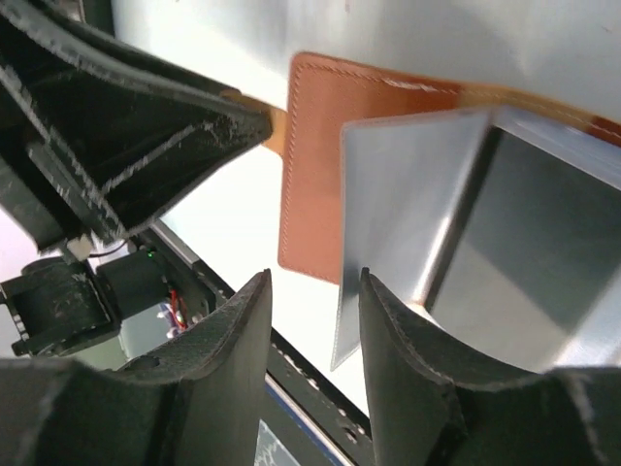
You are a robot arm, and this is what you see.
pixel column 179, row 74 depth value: 18.8 centimetres
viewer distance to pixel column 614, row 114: 11.9 centimetres
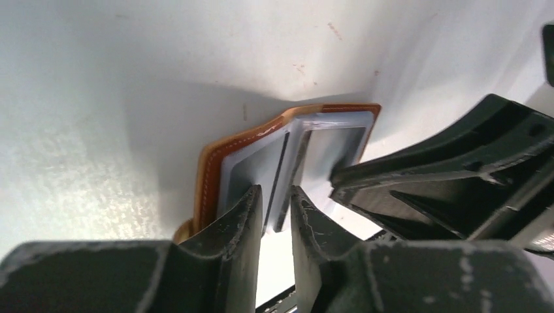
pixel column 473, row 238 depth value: 16.6 centimetres
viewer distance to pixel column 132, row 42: 10.1 centimetres
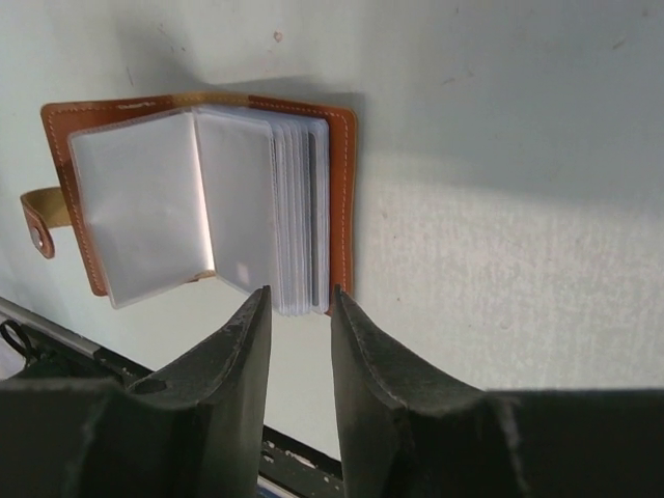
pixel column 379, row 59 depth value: 16.7 centimetres
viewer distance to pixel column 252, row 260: 21.7 centimetres
